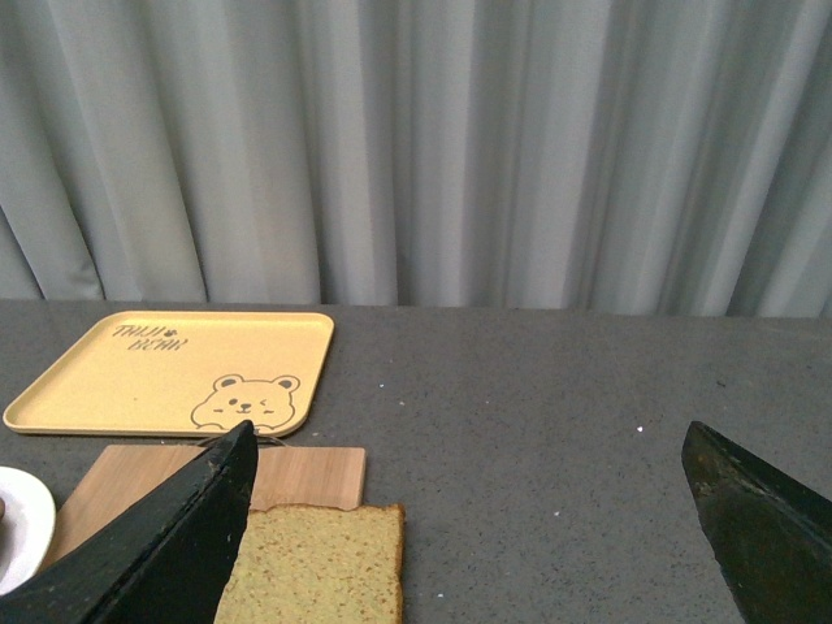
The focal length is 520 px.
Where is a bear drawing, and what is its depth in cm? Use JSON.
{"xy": [261, 402], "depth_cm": 54.3}
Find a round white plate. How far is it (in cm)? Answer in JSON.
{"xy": [27, 525], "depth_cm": 38.9}
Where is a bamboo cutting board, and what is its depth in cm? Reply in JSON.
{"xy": [325, 477], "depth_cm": 43.9}
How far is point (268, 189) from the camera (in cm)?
64.5
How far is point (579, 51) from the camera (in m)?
0.568
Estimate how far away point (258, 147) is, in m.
0.617
